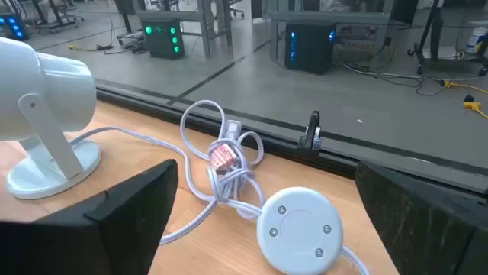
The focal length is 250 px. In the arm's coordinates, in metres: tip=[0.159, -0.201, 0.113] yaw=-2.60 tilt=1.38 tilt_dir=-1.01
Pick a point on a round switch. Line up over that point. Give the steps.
Round switch: pixel (296, 228)
Where the gripper would land: below the picture
Offset right in the picture ≈ 0.026 m
Offset up in the picture ≈ 0.051 m
Picture right, in the arm's axes = (cos(yaw), sin(yaw)) = (cos(-2.60), sin(-2.60)) = (-0.857, -0.516)
Picture up, in the arm's axes = (-sin(yaw), cos(yaw)) = (0.516, -0.857)
Move = offset right * picture right + offset up * picture up = 0.026 * (-0.857, -0.516) + 0.051 * (0.516, -0.857) = (0.004, -0.057) m
Target = tip + move = (0.159, -0.201) + (0.004, -0.057) = (0.163, -0.258) m
Distance to move = sqrt(0.004^2 + (-0.057)^2) = 0.057 m
Lined up before moving (within 0.02 m)? 0.057 >= 0.02, so no
